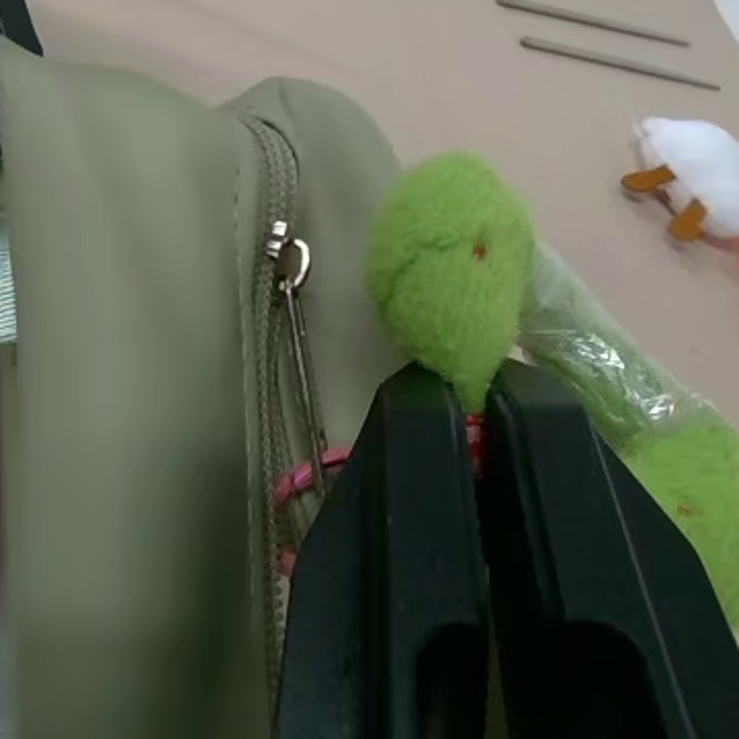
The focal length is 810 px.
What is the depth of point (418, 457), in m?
0.07
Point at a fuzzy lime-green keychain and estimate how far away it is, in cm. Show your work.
Position in the image: (455, 271)
Endpoints: (371, 257), (527, 298)
Span in the image = √((527 − 371)² + (298 − 257)²) = 161 px
Physical span ≈ 1.9 cm
Depth = focal length × physical span / span in the image = 810 × 1.9 / 161 = 9.6 cm
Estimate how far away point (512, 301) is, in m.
0.09
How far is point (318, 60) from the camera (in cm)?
40.7
